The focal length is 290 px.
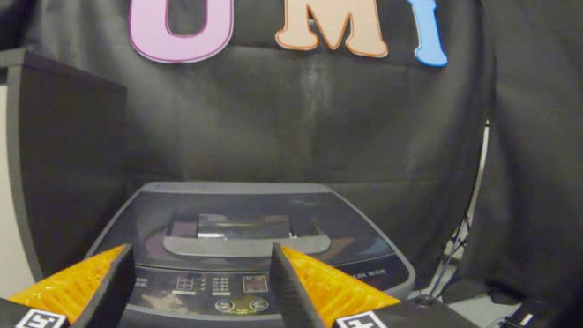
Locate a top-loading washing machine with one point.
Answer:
[253, 234]

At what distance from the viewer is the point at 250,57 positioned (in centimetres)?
62.5

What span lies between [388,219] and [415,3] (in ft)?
2.56

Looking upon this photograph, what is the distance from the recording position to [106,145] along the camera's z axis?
35.5 cm

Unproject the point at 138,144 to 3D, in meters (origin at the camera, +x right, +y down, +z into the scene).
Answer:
(-0.365, -0.052, 0.626)

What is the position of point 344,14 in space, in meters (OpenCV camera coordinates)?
(0.163, -0.430, 0.651)

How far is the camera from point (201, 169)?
67.3 centimetres

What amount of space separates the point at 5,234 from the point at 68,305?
0.637ft

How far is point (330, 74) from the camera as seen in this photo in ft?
2.27

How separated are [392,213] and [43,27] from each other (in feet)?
3.79

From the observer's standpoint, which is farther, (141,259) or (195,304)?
(141,259)

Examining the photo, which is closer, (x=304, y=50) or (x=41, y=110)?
(x=41, y=110)

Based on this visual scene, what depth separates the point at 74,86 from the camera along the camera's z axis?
23.4 centimetres

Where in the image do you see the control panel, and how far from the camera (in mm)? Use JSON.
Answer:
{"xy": [216, 293], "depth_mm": 244}

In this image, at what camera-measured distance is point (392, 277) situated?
0.28m

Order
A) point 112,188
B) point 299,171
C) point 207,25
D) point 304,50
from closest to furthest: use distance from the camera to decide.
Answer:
point 112,188 < point 207,25 < point 304,50 < point 299,171

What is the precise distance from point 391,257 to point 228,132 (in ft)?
1.60

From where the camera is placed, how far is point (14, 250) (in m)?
0.16

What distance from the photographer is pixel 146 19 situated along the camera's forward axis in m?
0.55
